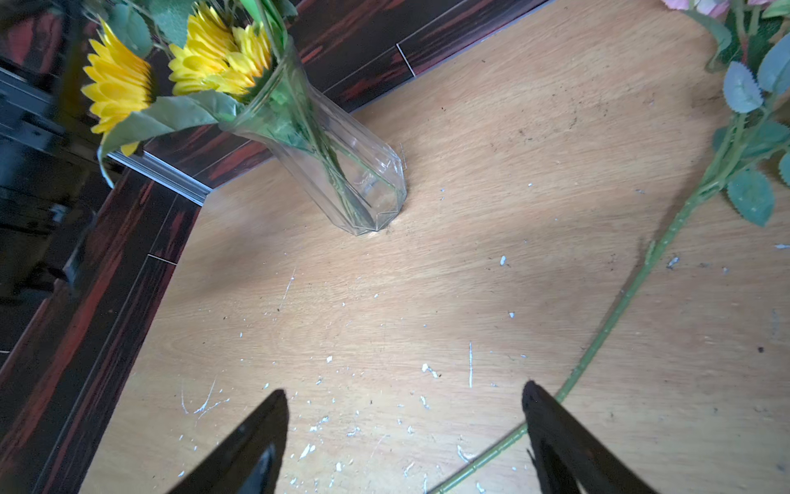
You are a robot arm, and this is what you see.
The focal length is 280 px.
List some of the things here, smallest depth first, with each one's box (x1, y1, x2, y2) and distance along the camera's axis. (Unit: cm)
- yellow sunflower: [169, 4, 272, 97], 19.5 cm
- clear glass vase: [223, 38, 406, 235], 29.9 cm

